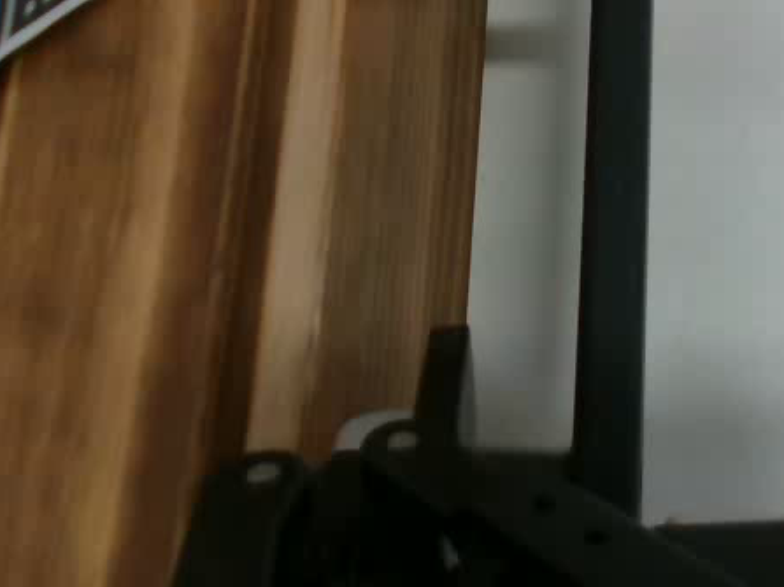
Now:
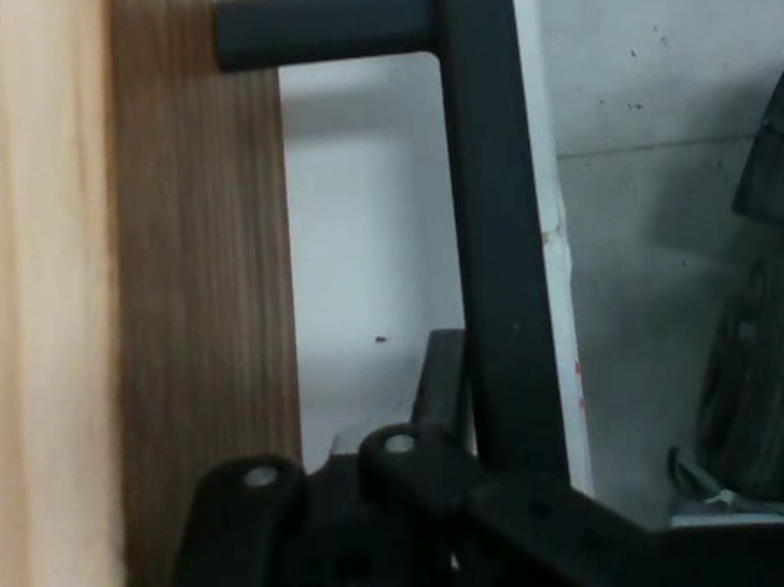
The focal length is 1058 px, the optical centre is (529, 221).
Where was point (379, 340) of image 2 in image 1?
out of view
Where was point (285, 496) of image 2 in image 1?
on the gripper
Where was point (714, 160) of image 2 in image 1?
out of view
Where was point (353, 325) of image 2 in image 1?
out of view
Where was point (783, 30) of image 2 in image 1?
out of view
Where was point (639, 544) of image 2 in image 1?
on the gripper
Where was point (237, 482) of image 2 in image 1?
on the gripper
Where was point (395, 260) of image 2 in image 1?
out of view
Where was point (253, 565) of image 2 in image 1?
on the gripper
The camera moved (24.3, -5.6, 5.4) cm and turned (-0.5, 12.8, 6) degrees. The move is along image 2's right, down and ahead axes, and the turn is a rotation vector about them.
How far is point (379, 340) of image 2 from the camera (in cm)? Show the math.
In image 1: out of view, so can't triangulate
Depth by eye ≈ 24.2 cm
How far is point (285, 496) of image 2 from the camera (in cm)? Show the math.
In image 1: it moves with the camera, so can't triangulate
Depth by eye ≈ 12.0 cm
